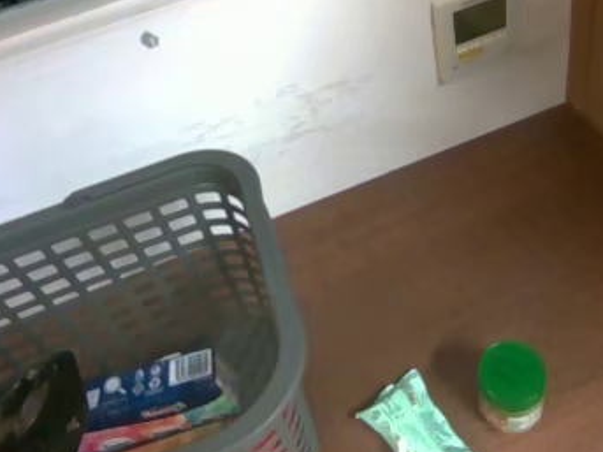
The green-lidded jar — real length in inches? 3.6
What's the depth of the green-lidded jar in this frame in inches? 22.0
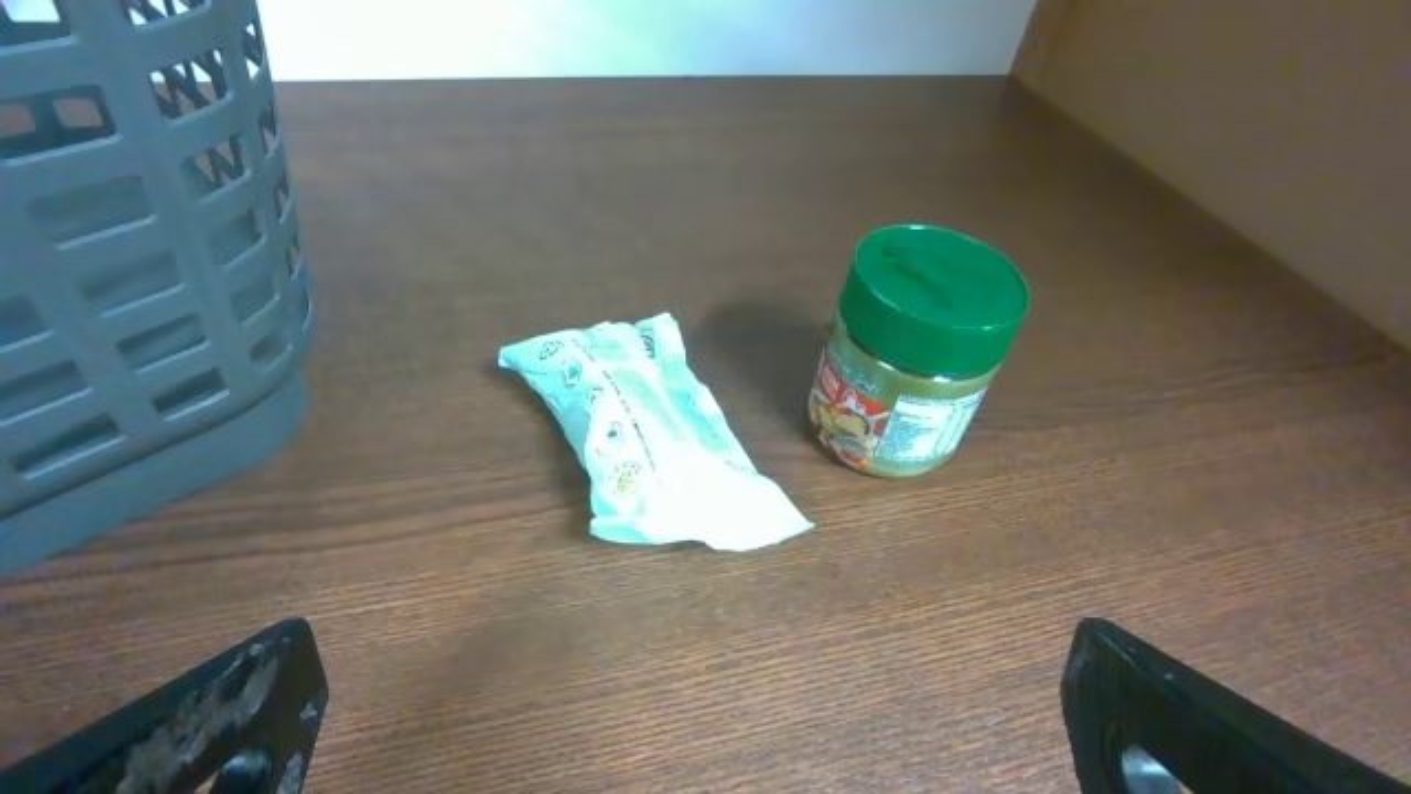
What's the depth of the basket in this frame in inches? 8.2
